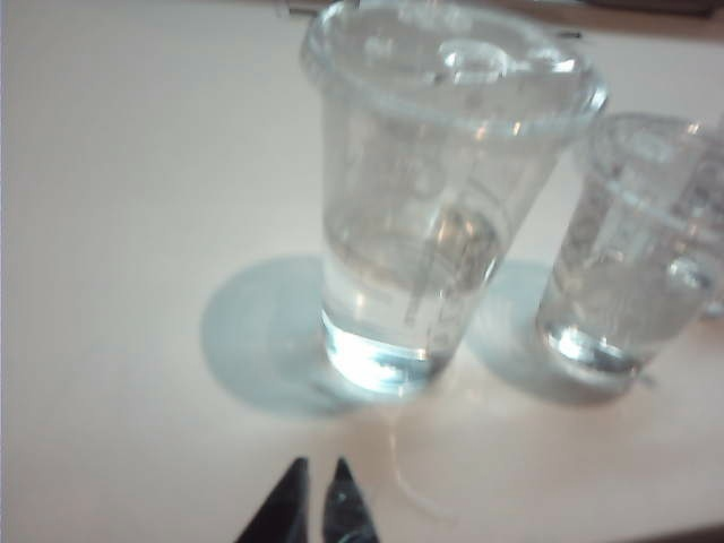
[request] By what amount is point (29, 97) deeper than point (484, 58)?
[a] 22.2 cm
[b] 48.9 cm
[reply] [a]
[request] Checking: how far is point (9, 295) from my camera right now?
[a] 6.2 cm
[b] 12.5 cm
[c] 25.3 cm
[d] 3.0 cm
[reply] [c]
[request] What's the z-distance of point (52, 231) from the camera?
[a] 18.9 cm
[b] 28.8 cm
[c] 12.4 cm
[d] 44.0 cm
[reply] [b]
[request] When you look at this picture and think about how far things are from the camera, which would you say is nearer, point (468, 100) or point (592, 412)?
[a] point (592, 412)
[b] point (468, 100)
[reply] [b]
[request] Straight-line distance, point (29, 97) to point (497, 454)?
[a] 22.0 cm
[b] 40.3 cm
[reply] [b]
